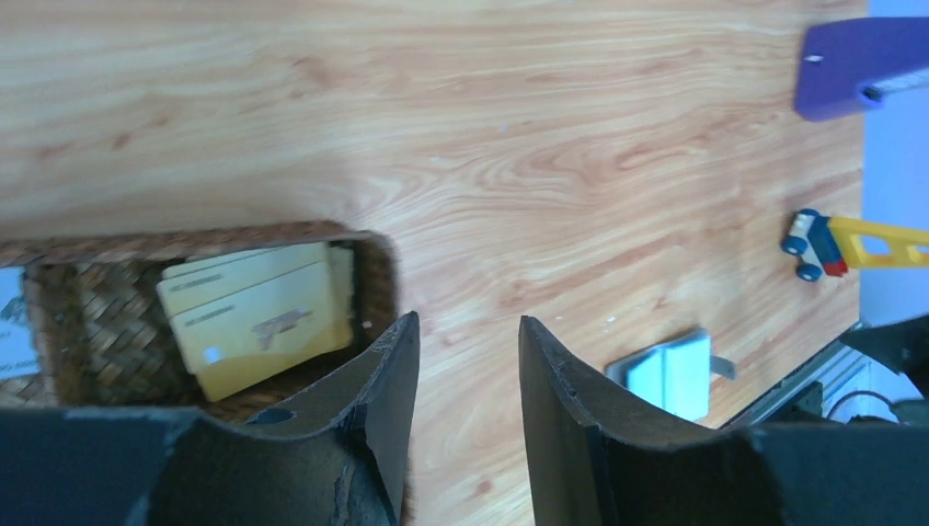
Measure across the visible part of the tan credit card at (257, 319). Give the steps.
Actual size ≈ 4.2 cm
Opposite edges: (246, 288), (271, 355)
Size in the image = √((271 - 246)² + (355 - 288)²) = 72 px
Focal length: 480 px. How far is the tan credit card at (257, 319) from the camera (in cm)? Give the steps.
Depth = focal length × actual size / size in the image = 480 × 4.2 / 72 = 28.0 cm
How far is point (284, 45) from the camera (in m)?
0.28
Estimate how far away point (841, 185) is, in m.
0.70
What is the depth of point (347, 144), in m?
0.31
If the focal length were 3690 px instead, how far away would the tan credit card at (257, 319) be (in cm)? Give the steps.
Depth = focal length × actual size / size in the image = 3690 × 4.2 / 72 = 215.2 cm
